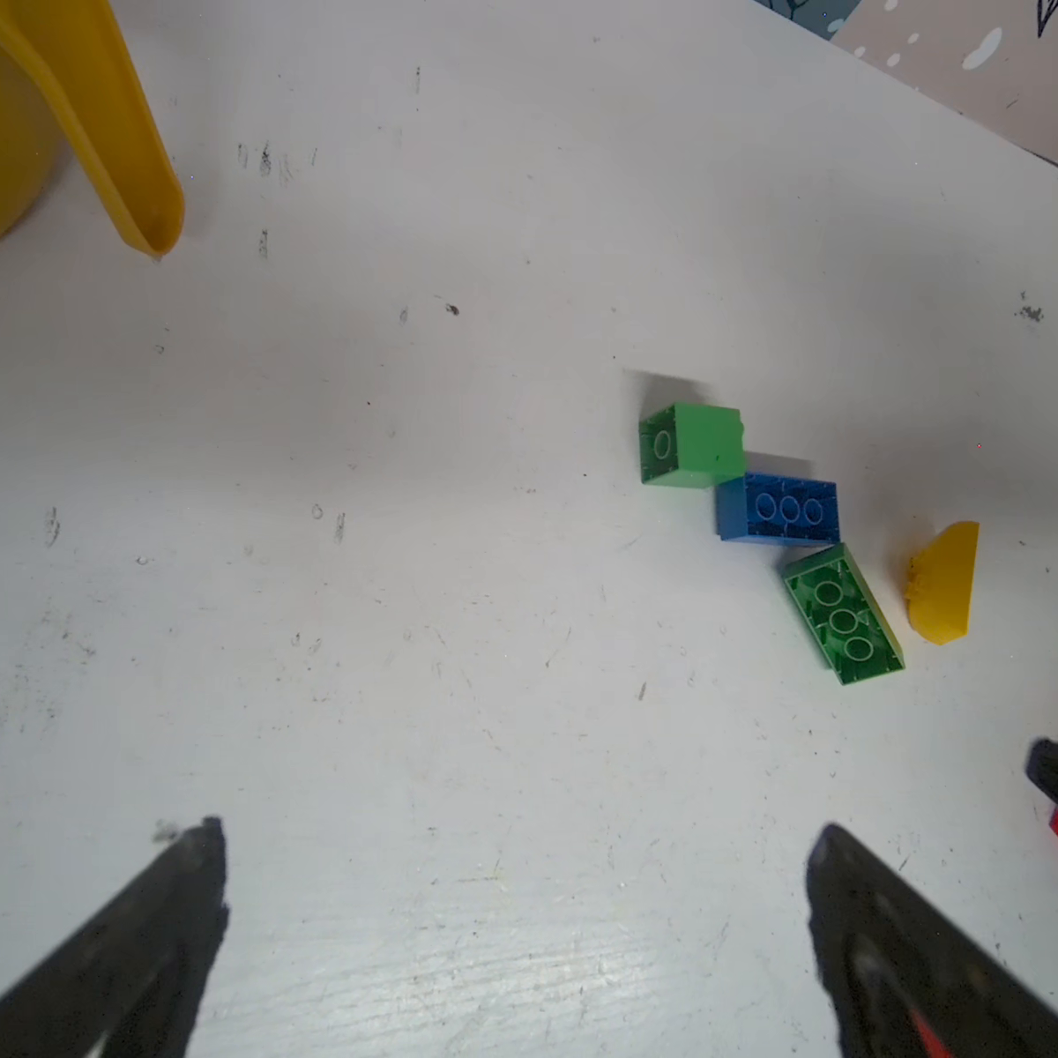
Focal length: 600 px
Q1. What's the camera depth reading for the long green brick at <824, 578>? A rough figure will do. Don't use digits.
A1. Thirty-one centimetres

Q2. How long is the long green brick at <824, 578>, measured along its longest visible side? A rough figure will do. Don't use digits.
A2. Seven centimetres

